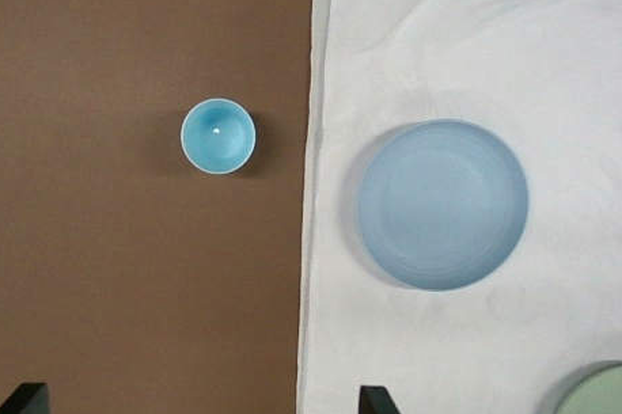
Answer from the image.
The blue plate seen at x=442, y=190 measures 19.8 centimeters across.
